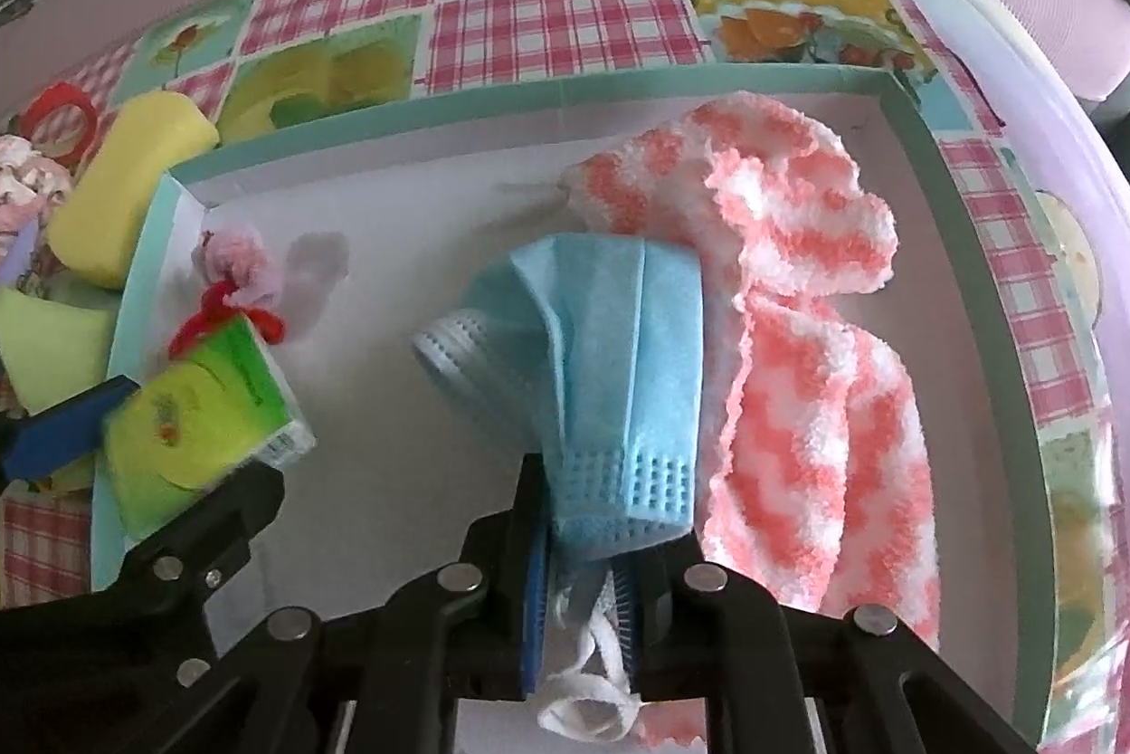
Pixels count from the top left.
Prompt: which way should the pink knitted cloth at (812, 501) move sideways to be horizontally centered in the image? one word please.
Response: left

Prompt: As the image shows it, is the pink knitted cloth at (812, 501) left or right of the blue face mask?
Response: right

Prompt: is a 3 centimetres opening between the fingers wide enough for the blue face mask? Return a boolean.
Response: false

